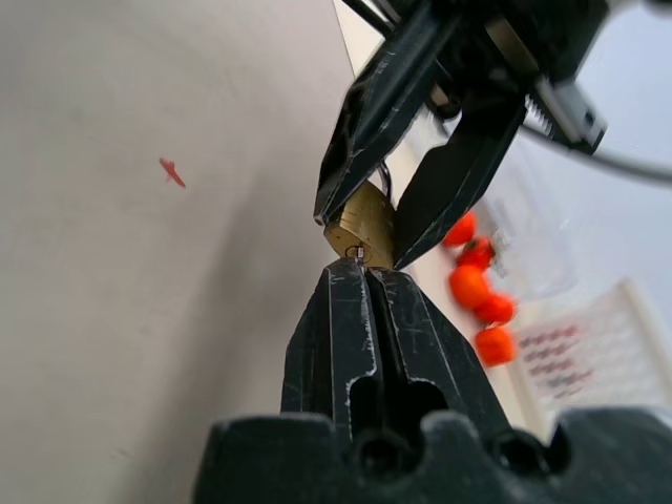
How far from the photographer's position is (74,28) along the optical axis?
17.5 centimetres

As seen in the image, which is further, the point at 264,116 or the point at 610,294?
the point at 610,294

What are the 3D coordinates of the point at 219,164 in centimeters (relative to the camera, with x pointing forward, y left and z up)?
(21.1, 5.7, 4.4)

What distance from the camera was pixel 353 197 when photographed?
119 mm

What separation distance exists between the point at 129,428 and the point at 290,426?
9.9cm

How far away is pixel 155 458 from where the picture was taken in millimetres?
128

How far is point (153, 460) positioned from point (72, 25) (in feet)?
0.58

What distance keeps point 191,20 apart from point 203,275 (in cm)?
16.4

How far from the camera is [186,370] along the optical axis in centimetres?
14.9

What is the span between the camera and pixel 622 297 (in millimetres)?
399

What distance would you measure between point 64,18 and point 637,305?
1.586ft

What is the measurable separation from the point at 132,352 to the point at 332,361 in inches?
3.98

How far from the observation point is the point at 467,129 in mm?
138

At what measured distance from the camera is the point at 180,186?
18.4cm

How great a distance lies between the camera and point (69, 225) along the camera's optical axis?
13.9cm

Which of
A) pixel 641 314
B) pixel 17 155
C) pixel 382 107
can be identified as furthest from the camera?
pixel 641 314

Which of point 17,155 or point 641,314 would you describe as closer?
point 17,155

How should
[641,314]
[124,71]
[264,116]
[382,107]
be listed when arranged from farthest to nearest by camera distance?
[641,314]
[264,116]
[124,71]
[382,107]

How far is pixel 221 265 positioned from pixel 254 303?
0.02 metres

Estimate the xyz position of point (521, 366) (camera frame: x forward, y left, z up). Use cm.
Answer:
(45.0, -20.8, -12.8)

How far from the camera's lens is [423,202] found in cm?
12.9

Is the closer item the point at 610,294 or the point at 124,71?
the point at 124,71

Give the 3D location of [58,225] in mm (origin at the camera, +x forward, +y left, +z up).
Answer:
(136, 91, 8)
